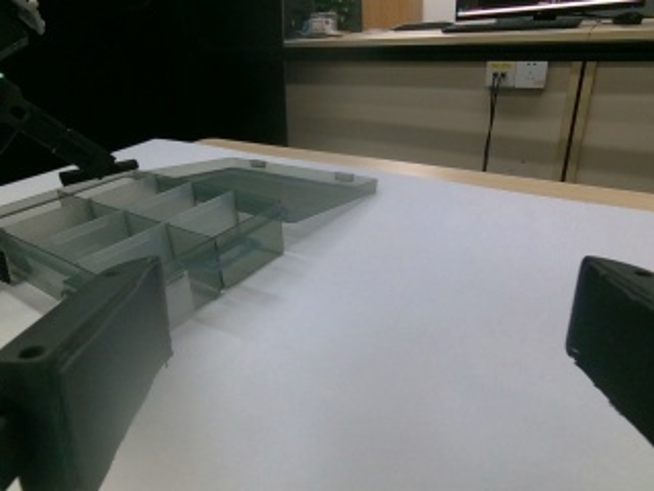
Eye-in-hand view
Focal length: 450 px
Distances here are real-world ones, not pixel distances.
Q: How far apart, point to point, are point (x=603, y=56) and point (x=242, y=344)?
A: approx. 1345 mm
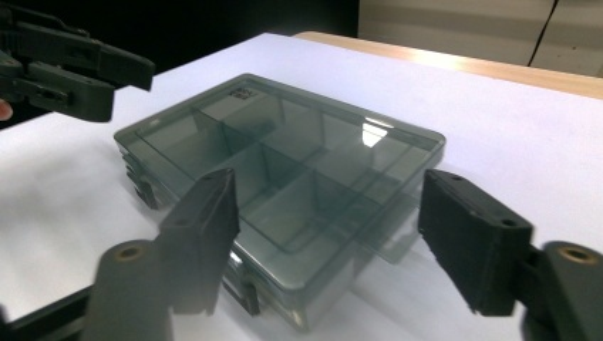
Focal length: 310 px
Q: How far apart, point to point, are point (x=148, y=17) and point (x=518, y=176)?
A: approx. 767 mm
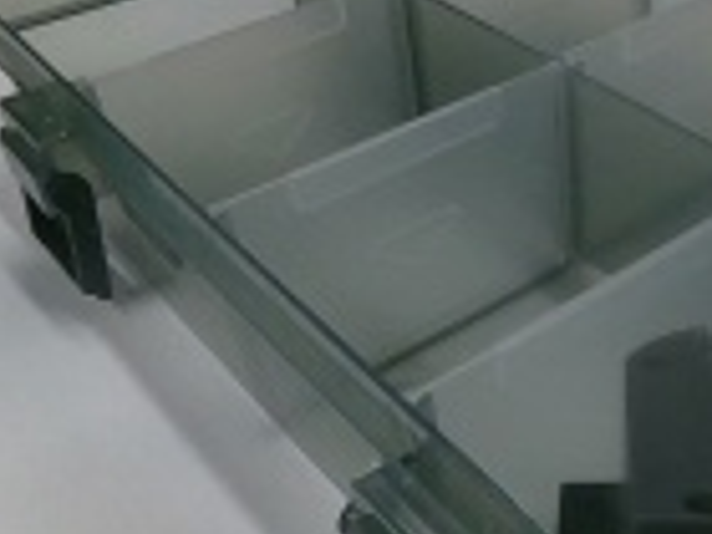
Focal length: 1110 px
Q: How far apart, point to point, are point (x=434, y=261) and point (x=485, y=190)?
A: approx. 14 mm
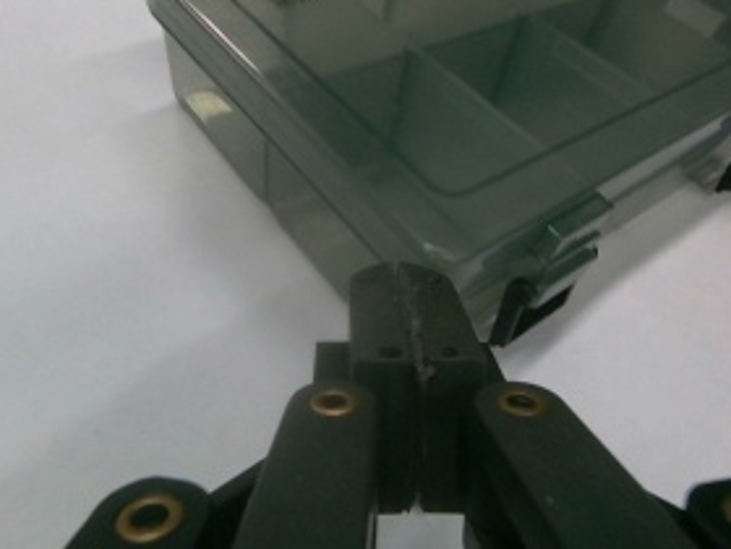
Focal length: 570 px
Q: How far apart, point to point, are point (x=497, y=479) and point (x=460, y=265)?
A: approx. 56 mm
